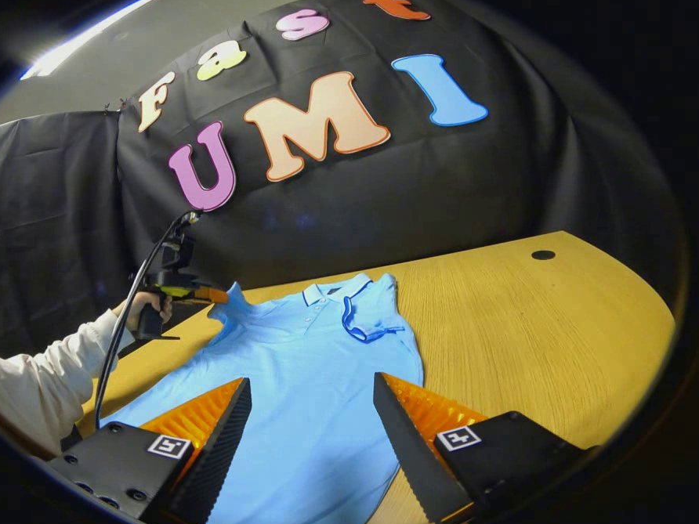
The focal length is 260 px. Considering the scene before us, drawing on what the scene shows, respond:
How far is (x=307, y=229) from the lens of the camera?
0.684 meters

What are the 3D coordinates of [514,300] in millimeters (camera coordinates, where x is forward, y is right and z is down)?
(315, 252, 60)

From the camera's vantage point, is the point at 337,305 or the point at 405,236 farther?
the point at 405,236

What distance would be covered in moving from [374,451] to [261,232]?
68.7cm

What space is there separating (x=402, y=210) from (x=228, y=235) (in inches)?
20.95

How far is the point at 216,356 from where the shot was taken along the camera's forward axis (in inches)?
14.34

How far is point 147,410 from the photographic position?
8.34 inches

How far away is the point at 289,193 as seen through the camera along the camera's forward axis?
0.653 m

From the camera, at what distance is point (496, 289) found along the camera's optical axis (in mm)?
365

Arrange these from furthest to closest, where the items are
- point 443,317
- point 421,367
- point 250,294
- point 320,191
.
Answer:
point 250,294
point 320,191
point 443,317
point 421,367

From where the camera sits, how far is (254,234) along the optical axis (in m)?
0.713

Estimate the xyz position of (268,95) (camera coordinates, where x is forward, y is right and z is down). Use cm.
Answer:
(55.9, -21.1, -56.9)

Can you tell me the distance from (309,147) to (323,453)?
27.55 inches

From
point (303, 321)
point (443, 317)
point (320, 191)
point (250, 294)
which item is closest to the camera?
point (443, 317)

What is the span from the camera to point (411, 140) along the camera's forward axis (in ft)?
1.793

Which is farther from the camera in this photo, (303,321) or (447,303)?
(303,321)

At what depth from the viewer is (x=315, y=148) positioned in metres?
0.598

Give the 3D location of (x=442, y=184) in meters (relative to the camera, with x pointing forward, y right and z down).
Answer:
(0.570, 0.237, -0.217)

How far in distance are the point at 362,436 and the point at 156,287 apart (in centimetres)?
36.5

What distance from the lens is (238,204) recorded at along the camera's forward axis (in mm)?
685

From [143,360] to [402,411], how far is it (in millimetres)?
580

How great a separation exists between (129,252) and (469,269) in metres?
1.211

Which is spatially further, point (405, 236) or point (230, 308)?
point (405, 236)
